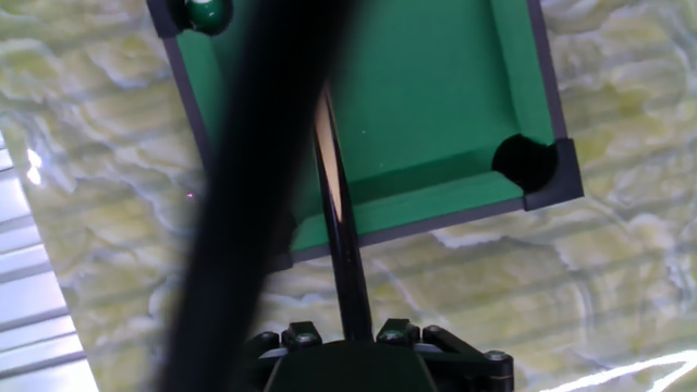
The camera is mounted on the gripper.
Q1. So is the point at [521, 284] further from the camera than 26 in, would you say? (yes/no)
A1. no

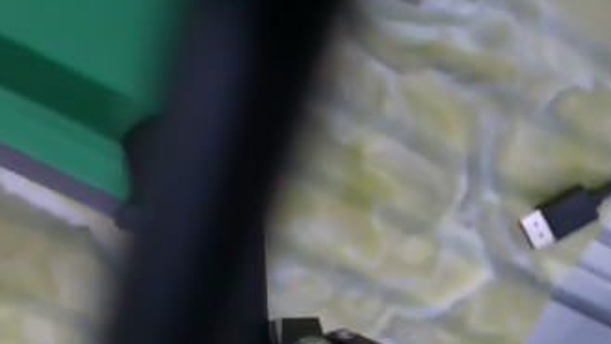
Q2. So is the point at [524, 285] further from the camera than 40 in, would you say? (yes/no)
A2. no

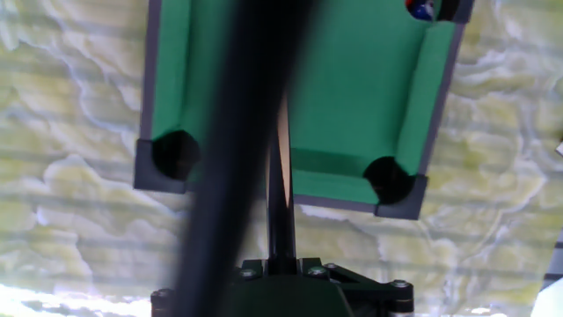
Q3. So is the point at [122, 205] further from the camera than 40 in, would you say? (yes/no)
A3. no

